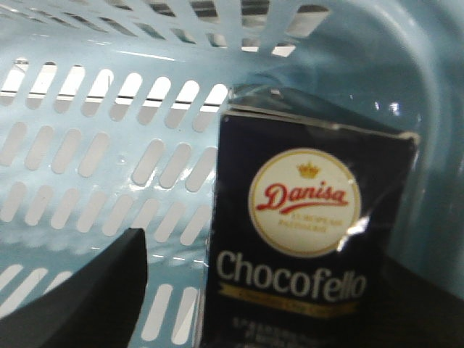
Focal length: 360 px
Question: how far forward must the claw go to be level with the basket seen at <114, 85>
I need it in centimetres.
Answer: Around 12.1 cm.

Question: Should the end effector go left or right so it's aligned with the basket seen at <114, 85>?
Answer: Left.

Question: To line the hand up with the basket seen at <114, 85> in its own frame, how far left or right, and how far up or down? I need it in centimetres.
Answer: Left 7.1 cm; up 3.6 cm.

